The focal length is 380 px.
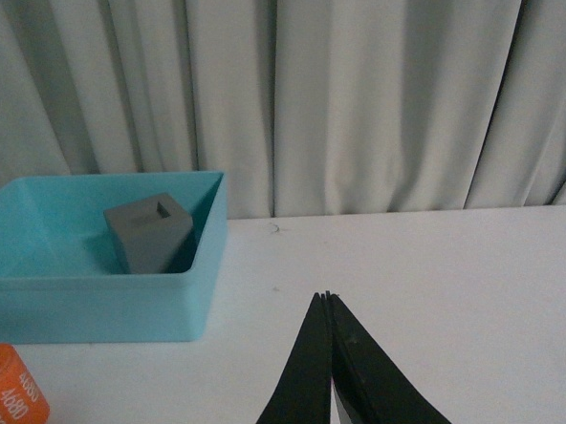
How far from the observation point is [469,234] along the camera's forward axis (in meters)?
0.581

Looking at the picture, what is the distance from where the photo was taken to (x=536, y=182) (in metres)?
0.624

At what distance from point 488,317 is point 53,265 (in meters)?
0.576

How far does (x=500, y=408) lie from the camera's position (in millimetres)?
346

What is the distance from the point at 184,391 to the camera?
0.366m

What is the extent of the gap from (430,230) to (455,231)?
0.037 m

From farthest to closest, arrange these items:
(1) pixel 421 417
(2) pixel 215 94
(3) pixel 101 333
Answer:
(2) pixel 215 94 → (3) pixel 101 333 → (1) pixel 421 417

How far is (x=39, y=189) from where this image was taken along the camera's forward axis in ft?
1.829

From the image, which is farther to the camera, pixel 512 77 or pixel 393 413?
pixel 512 77

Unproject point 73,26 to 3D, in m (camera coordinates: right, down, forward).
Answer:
(-0.247, -0.219, 0.445)

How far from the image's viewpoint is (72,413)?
1.140 ft

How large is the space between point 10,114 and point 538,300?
728 millimetres

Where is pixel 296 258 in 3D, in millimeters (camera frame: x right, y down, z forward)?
(20, 66, 540)

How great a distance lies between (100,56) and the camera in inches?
18.66

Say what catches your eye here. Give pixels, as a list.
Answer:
- blue box (88,311)

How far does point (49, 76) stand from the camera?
50.5 centimetres

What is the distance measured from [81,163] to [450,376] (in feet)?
1.854

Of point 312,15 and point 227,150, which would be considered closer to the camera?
point 312,15
